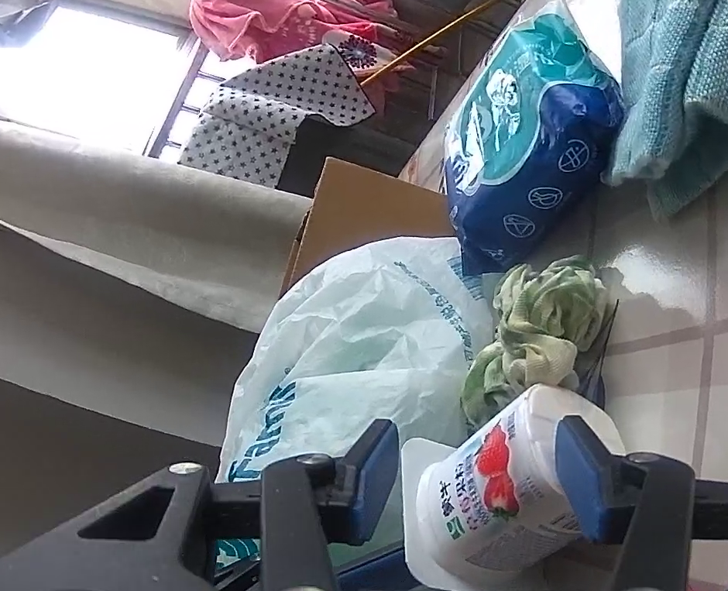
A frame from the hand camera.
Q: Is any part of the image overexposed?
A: Yes, the window at the upper left is blown out to white.
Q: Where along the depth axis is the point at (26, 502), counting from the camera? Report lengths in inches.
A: 41.0 inches.
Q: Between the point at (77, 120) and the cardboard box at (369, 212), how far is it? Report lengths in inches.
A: 84.2 inches.
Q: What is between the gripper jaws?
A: A white container with strawberries on its label is between the gripper jaws.
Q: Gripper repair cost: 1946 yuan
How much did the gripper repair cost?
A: The gripper repair cost 1946 yuan.
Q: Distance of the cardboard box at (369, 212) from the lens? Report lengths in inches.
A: 16.9 inches.
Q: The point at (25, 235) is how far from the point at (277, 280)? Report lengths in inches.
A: 21.4 inches.
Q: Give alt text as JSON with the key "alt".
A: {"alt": "A gripper reaching around a white strawberry-labelled container beside a plastic bag on a tiled surface"}
